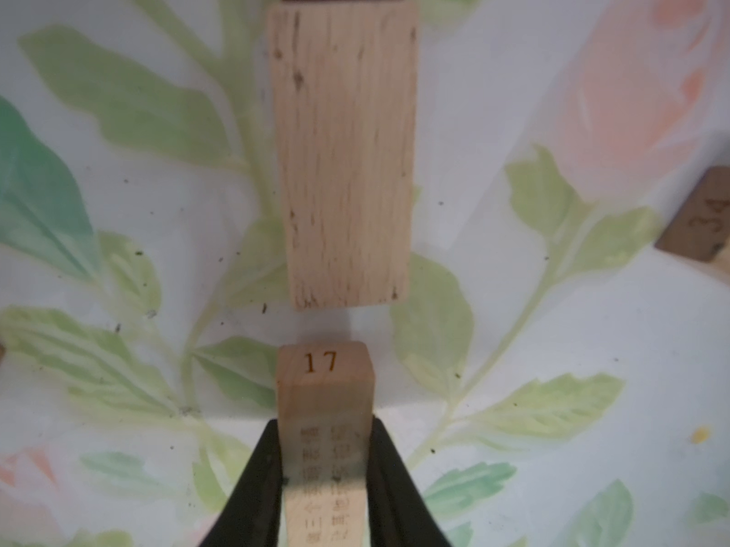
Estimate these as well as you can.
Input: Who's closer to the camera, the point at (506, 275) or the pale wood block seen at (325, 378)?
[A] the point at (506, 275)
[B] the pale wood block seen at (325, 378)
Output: B
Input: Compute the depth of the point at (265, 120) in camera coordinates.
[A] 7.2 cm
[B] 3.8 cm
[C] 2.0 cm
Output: A
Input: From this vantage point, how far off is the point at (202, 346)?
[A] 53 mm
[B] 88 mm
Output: B
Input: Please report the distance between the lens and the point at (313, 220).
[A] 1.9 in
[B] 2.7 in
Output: B
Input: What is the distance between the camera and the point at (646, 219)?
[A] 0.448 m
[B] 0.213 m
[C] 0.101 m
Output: C
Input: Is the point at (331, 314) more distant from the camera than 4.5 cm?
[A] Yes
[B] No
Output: A
